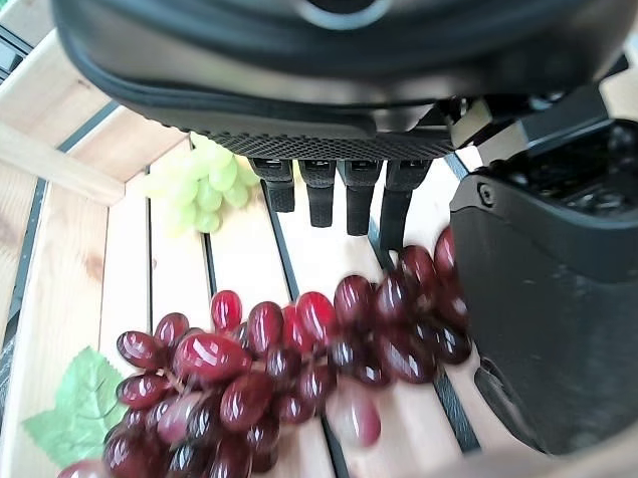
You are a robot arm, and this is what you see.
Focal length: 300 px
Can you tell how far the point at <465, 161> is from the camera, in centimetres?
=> It's about 17.7 cm away.
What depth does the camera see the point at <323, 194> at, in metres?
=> Maybe 0.139 m.
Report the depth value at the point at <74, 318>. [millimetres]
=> Approximately 282 mm.
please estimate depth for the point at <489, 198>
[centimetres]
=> About 6.2 cm from the camera.
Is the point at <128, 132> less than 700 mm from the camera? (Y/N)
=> Y
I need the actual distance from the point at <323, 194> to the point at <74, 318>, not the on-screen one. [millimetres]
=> They're about 277 mm apart.
